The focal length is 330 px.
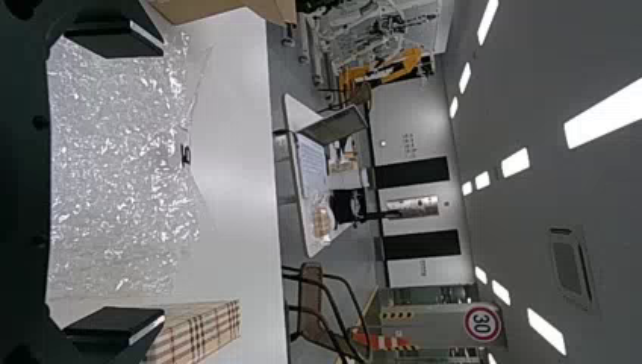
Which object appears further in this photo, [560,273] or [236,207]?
[560,273]

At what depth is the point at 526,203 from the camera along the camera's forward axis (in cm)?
474.1

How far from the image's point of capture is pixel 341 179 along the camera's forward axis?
61.90 inches

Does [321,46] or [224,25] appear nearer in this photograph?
[224,25]

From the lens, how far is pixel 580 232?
3.304m

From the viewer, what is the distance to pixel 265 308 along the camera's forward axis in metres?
0.565

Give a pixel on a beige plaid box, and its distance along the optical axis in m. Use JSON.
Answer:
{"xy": [203, 325], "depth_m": 0.238}

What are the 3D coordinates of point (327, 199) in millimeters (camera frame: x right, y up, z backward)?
(7, -85, -1488)

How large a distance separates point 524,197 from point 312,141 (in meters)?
4.567

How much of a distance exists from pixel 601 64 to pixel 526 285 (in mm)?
3684

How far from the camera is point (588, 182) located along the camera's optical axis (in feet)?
10.092

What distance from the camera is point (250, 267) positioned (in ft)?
1.757

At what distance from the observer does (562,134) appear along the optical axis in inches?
135.97

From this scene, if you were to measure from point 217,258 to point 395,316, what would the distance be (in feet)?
26.056

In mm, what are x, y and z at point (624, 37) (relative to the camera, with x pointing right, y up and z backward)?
(2199, 1056, -2414)

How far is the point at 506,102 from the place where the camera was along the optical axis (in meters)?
4.993

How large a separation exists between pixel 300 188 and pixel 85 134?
0.922 meters

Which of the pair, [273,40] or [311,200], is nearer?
[311,200]
